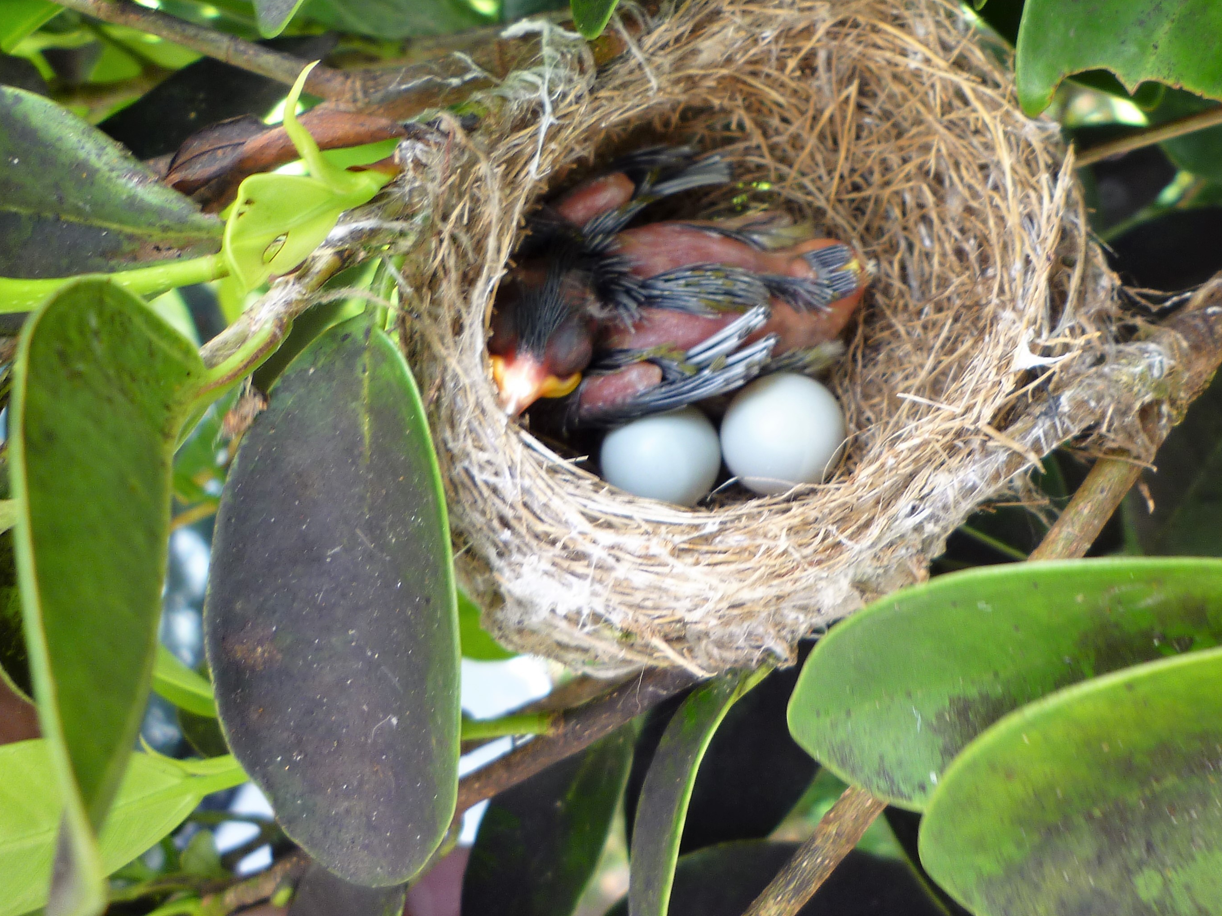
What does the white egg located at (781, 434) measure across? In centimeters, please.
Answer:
1.5 cm.
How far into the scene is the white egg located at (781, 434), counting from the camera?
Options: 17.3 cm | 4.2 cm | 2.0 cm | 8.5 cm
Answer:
17.3 cm
